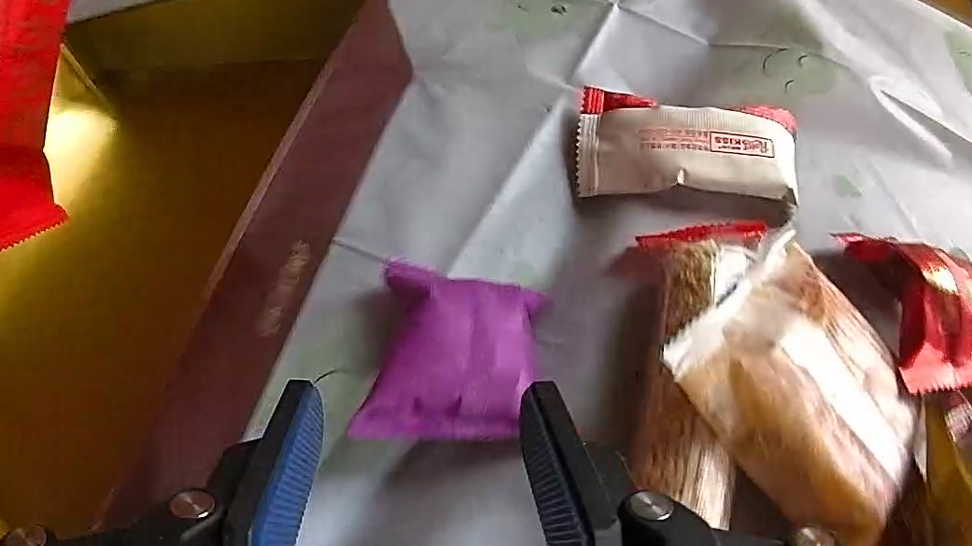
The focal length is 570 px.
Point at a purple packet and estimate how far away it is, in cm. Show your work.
Location: (456, 375)
Endpoints: (433, 438), (467, 279)
Size in the image = sqrt((467 - 433)**2 + (438 - 279)**2) = 163 px
Real size ~ 4.7 cm
Distance from the camera = focal length * real size / size in the image = 570 * 4.7 / 163 = 16.4 cm
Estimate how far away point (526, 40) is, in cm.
25.5
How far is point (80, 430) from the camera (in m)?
0.199
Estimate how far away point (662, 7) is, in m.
0.251
